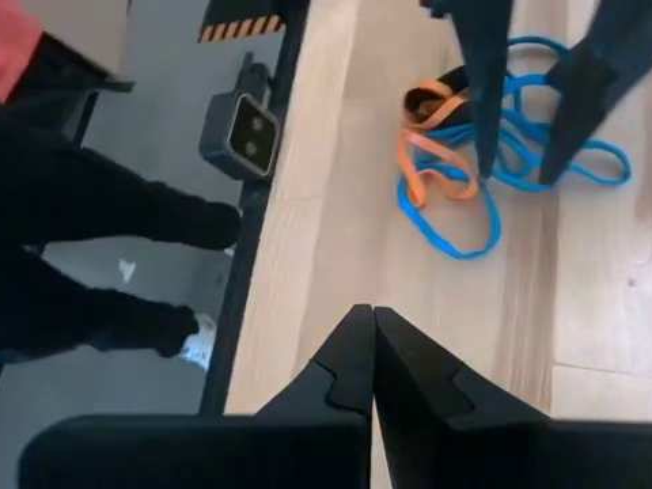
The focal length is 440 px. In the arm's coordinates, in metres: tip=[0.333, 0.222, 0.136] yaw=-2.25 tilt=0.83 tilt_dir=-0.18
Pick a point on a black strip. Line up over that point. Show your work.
Black strip: pixel (256, 190)
Where the gripper would land: (480, 366)
Error right in the picture: about -0.142 m
Error up in the picture: about 0.127 m
Picture right, in the arm's axes = (cos(yaw), sin(yaw)) = (cos(-2.25), sin(-2.25)) = (-0.628, -0.778)
Picture up, in the arm's axes = (-sin(yaw), cos(yaw)) = (0.778, -0.628)
Move = error right * picture right + error up * picture up = -0.142 * (-0.628, -0.778) + 0.127 * (0.778, -0.628) = (0.188, 0.031) m
Target = tip + move = (0.333, 0.222) + (0.188, 0.031) = (0.521, 0.253) m
Length of the move = sqrt(0.188^2 + 0.031^2) = 0.191 m
Already lined up (within 0.02 m)? 0.191 >= 0.02, so no
